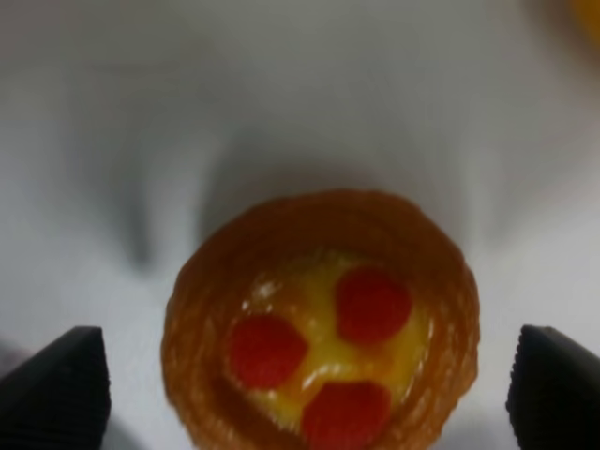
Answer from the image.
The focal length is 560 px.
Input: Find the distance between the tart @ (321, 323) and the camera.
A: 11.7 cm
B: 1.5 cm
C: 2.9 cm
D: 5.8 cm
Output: A: 11.7 cm
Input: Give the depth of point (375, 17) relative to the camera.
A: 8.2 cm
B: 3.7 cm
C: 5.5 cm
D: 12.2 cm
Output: D: 12.2 cm
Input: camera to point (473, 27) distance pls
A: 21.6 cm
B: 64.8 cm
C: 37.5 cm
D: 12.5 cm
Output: D: 12.5 cm
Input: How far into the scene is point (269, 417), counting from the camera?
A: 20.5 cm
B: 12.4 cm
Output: B: 12.4 cm
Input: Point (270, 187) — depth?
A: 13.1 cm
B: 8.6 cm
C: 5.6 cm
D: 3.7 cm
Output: A: 13.1 cm
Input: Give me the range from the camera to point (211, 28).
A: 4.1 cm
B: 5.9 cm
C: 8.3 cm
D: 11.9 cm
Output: D: 11.9 cm
